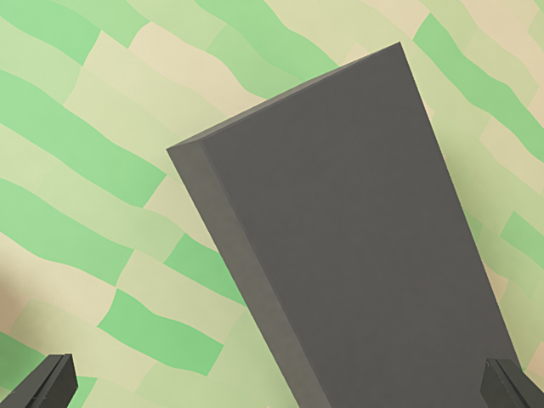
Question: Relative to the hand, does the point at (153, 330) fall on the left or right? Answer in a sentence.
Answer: To line up with the point at (153, 330), the gripper must shift left.

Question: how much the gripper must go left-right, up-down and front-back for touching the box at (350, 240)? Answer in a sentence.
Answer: From the current fingertip position, the box is reached by moving 2.5 cm to the right, 1.0 cm up and 5.3 cm forward.

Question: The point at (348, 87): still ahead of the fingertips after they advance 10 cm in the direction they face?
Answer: No.

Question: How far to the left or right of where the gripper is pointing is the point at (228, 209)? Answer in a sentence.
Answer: Laterally, the point at (228, 209) lies away from the gripper tips by 1.6 cm to the left.

